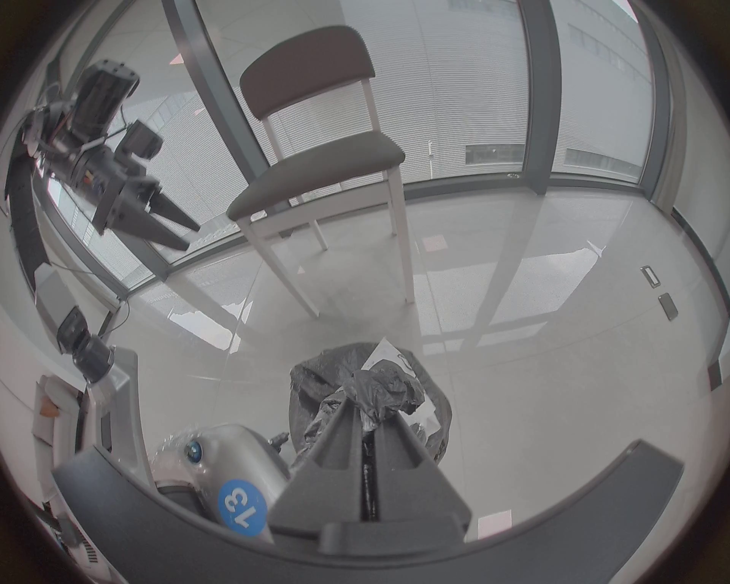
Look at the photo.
Say which is more distant from the camera: the spot at 263,392 or the spot at 530,363. Reply in plain English. -> Between the spot at 263,392 and the spot at 530,363, the more distant from the lens is the spot at 263,392.
How much is the distance from the spot at 543,265 to the spot at 263,392? Reply in plain English. -> A straight line from the spot at 543,265 to the spot at 263,392 would be 1060 mm long.
how about the spot at 295,259, is it farther than 2200 mm from the camera -> No.
